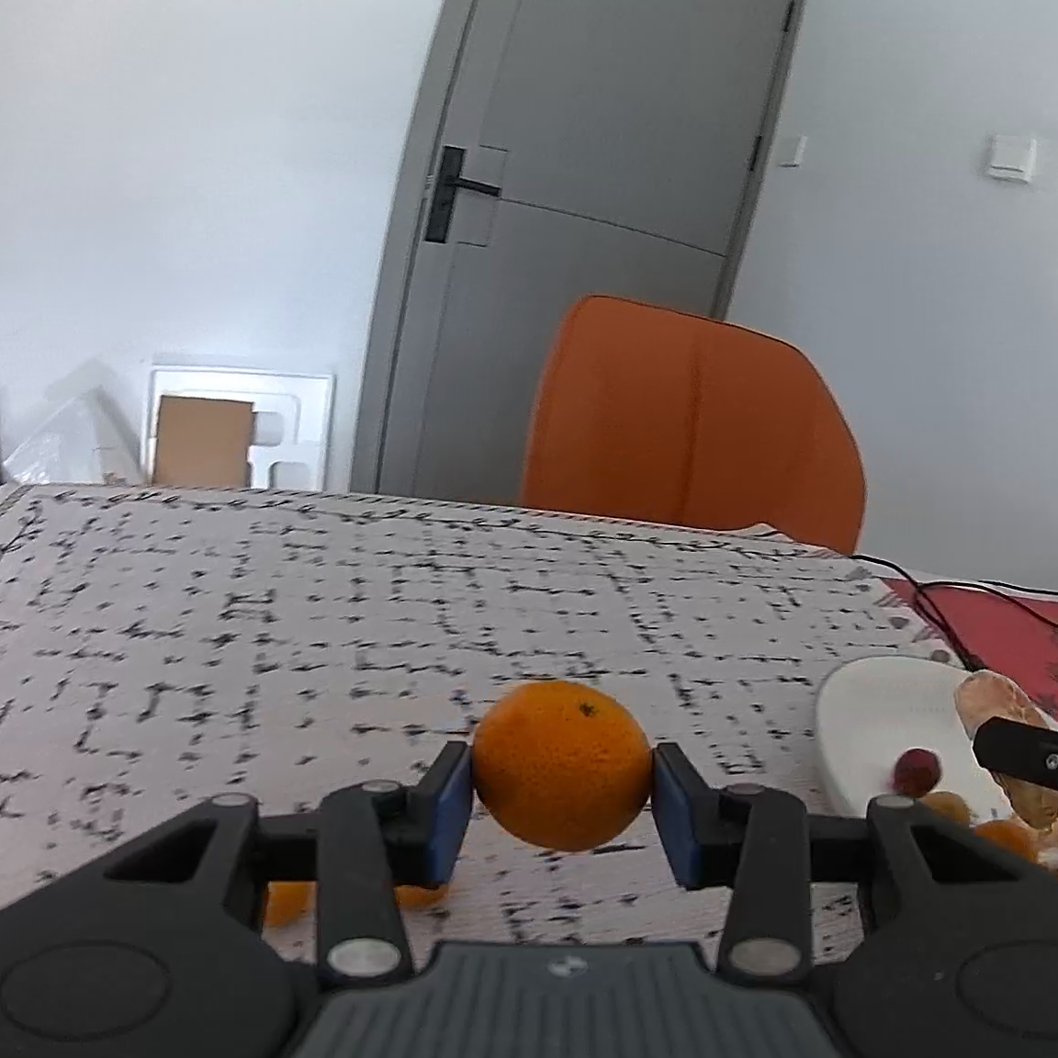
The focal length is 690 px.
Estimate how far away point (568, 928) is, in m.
0.203
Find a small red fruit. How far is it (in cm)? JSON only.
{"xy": [917, 771], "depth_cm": 27.9}
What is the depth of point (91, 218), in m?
1.115
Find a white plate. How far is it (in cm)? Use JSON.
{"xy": [885, 705], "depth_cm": 31.9}
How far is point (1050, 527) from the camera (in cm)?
81.2
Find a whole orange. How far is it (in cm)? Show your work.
Pixel: (559, 755)
Endpoints: (472, 765), (650, 765)
Apparent span = 650 - 472 = 178 px
Real span ≈ 3.5 cm
Distance from the camera = focal length × real span / apparent span = 690 × 3.5 / 178 = 13.6 cm
